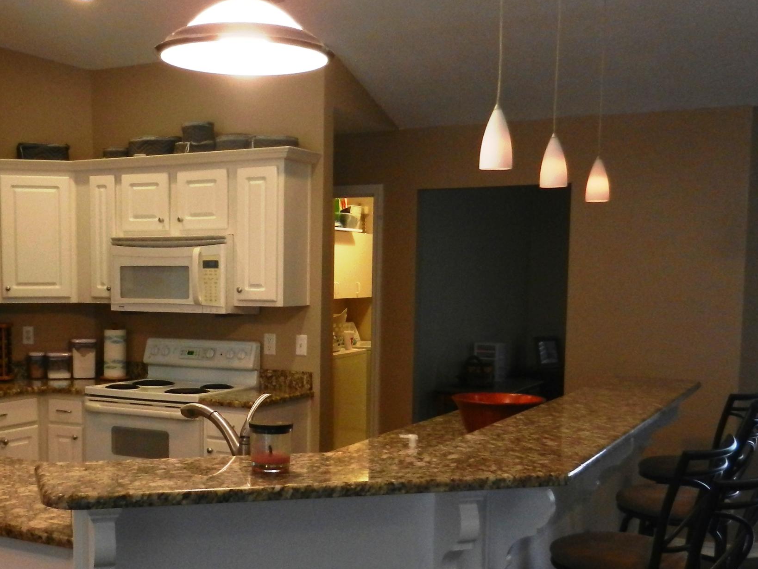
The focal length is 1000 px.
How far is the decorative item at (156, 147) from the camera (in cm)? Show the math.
Edge pixels: (127, 146), (175, 145)
Actual size ≈ 26.8 cm
Apparent size = √((175 − 127)² + (146 − 145)²) = 48 px
Depth = focal length × actual size / apparent size = 1000 × 26.8 / 48 = 558.3 cm
